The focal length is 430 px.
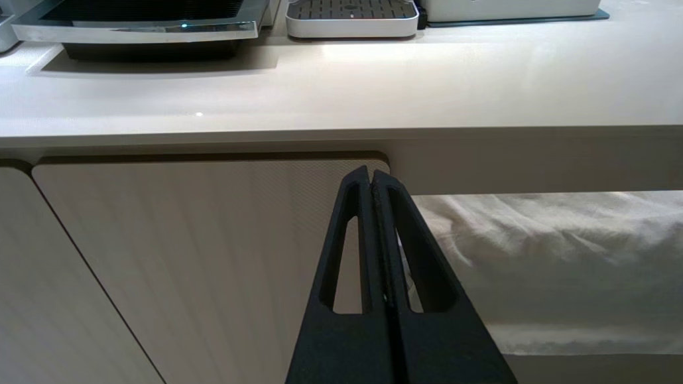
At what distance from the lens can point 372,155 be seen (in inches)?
18.61

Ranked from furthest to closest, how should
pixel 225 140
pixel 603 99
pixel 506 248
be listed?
pixel 506 248, pixel 603 99, pixel 225 140

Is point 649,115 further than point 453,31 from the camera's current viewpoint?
No

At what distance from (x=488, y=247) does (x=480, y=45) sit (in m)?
0.36

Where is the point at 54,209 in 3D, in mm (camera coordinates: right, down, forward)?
(-347, 21, 510)

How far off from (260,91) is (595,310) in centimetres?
74.0

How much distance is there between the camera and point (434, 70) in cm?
54.8

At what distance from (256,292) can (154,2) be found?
1.383ft

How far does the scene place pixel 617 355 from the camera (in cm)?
83.2

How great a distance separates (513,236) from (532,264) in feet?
0.22

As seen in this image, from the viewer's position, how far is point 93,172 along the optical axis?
1.552 feet

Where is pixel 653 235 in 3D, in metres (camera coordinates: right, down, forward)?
(0.559, 0.079, 0.776)

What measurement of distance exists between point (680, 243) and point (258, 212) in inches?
29.69

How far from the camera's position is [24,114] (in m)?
0.47

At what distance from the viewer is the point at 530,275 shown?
2.630 feet

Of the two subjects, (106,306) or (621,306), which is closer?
(106,306)

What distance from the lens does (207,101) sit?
0.49 metres

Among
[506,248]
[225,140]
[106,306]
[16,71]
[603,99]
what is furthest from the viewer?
[506,248]

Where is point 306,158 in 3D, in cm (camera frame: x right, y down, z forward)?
(-3.9, -3.7, 46.9)

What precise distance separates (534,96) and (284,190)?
30.7 centimetres

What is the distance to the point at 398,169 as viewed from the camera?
49.4 cm

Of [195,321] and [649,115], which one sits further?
[195,321]

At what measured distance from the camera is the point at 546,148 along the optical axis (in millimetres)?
476
